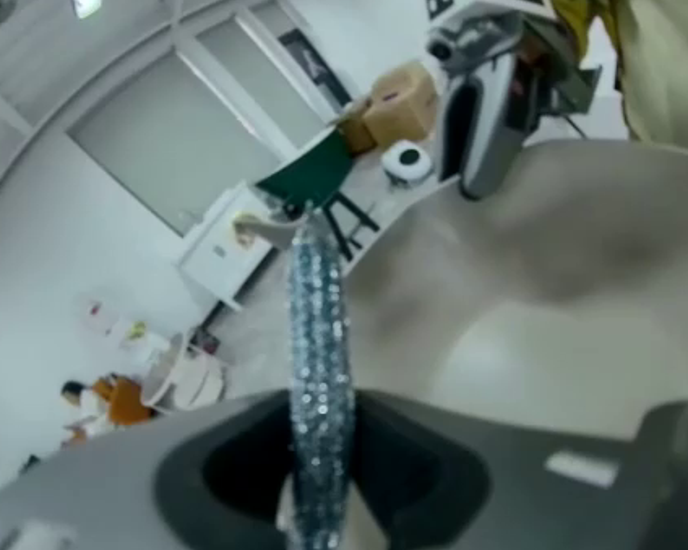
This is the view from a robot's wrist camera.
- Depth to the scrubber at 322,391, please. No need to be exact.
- Estimated at 8 centimeters.
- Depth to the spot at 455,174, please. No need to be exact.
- Estimated at 19 centimeters.
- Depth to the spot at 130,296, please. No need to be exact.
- Estimated at 194 centimeters.
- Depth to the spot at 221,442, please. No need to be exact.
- Estimated at 6 centimeters.
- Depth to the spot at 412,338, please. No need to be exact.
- Estimated at 20 centimeters.
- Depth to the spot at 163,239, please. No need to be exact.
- Estimated at 212 centimeters.
